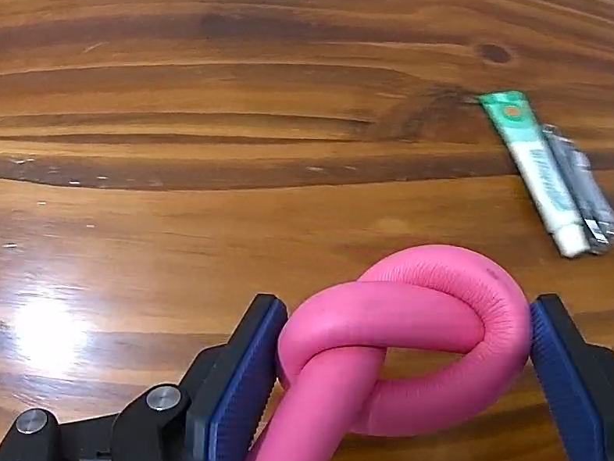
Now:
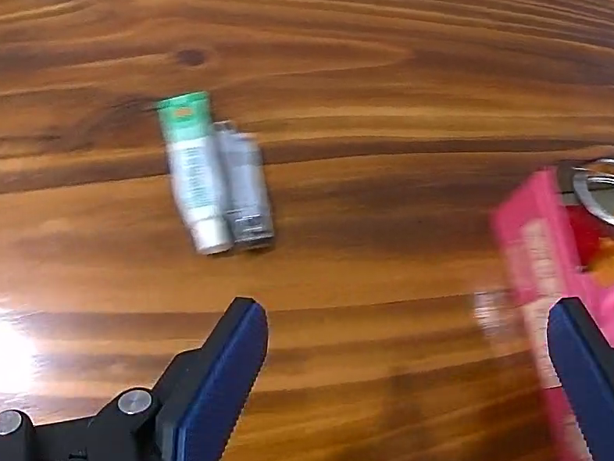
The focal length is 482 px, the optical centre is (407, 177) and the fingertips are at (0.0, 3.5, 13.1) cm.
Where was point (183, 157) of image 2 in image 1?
[528, 158]
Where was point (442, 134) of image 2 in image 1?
out of view
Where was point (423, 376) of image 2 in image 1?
out of view
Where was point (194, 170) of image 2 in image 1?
[543, 173]
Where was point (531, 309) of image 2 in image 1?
out of view
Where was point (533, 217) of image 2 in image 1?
out of view
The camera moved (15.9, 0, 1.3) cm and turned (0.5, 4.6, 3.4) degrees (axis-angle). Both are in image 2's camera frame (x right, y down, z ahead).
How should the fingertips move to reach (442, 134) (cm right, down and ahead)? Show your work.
Match in image 1: out of view, so can't triangulate
Depth: about 30.3 cm
Right of the camera = (x - centre x) * depth / focal length = (442 - 407) * 30.3 / 482 = 2.2 cm
Down from the camera = (y - centre y) * depth / focal length = (134 - 177) * 30.3 / 482 = -2.7 cm
Offset = (right, down, depth) - fingertips = (2.2, -2.7, 30.3) - (0.0, 3.5, 13.1) = (2.2, -6.2, 17.2) cm
If I closed now, would that point be between the fingertips? no
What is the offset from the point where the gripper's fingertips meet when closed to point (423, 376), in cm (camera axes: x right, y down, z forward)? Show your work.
Match in image 1: out of view, so can't triangulate
Depth: about 22.7 cm
Right of the camera: about 0.8 cm
Down from the camera: about 9.9 cm
Offset = (right, down, depth) - fingertips = (0.8, 9.9, 22.7) - (0.0, 3.5, 13.1) = (0.8, 6.4, 9.6) cm
If I closed now, would that point be between the fingertips? no
